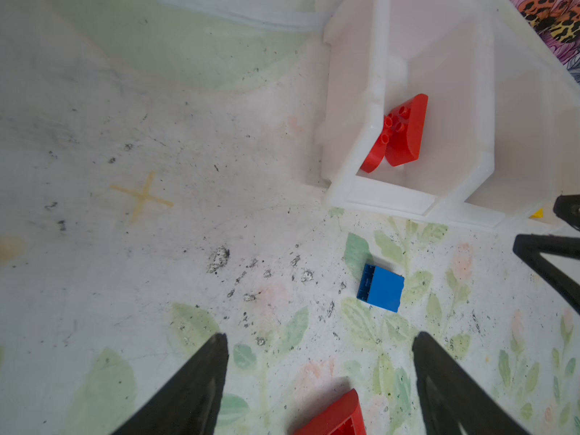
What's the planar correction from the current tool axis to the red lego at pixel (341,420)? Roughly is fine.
right by 14 mm, down by 124 mm
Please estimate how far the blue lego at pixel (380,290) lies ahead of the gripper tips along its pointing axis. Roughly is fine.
99 mm
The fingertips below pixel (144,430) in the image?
no
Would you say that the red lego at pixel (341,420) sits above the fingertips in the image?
no
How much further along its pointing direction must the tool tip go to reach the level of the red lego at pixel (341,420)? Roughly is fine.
33 mm
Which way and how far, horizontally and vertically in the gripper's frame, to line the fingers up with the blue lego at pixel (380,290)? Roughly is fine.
right by 50 mm, down by 67 mm
